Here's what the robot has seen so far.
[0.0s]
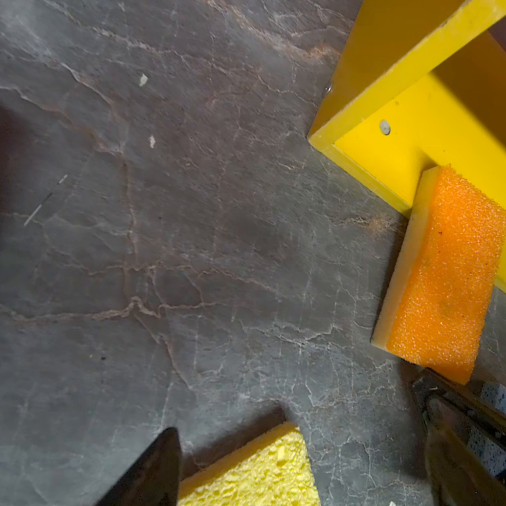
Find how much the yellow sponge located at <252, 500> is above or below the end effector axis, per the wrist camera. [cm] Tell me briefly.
7.4 centimetres down relative to the gripper axis.
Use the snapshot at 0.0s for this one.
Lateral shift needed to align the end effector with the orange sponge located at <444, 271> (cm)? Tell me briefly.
Should be 9.0 centimetres right.
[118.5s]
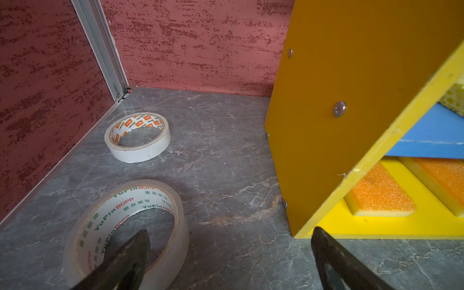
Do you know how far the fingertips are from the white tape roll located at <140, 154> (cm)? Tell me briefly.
Something like 19.9 centimetres.
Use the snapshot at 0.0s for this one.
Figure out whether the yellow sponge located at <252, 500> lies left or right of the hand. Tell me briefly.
Going by the photo, left.
